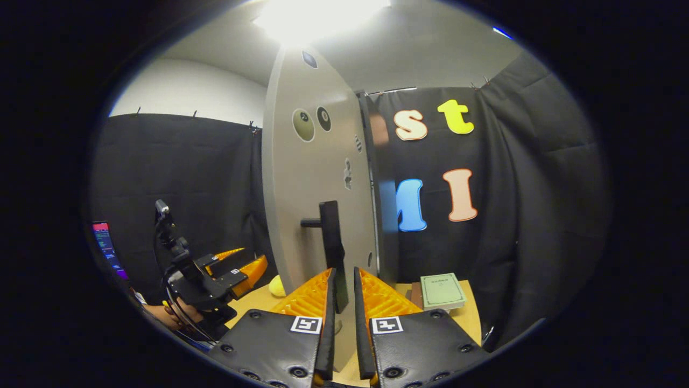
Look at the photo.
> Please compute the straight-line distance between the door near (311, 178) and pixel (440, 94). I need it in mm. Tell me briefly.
About 1129 millimetres apart.
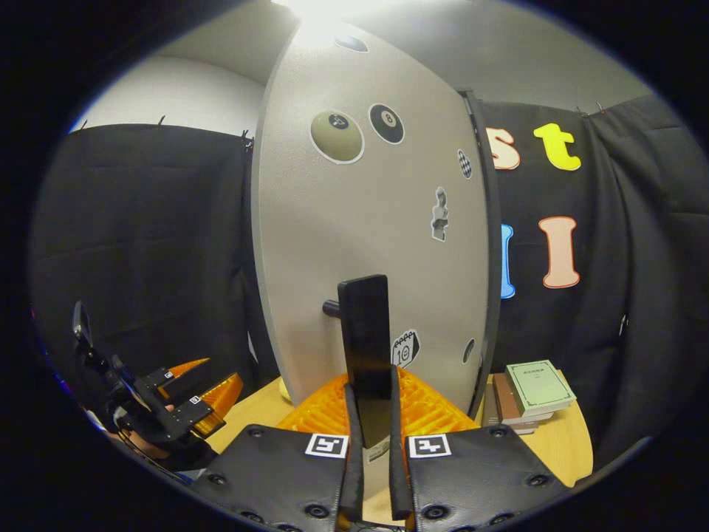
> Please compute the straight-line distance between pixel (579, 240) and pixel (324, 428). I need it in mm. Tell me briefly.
About 1017 millimetres apart.
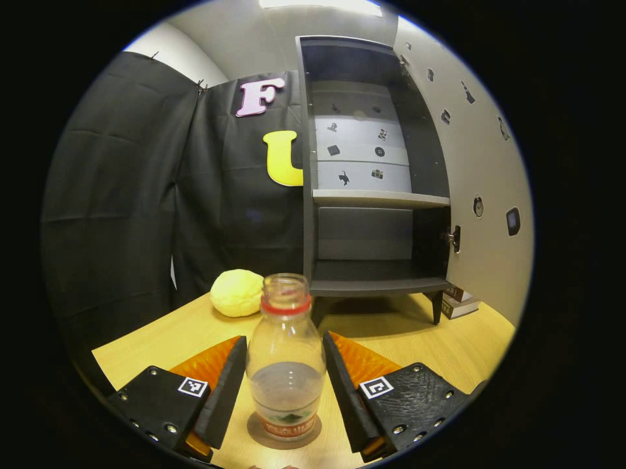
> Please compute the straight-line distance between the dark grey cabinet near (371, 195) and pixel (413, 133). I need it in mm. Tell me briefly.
About 447 millimetres apart.
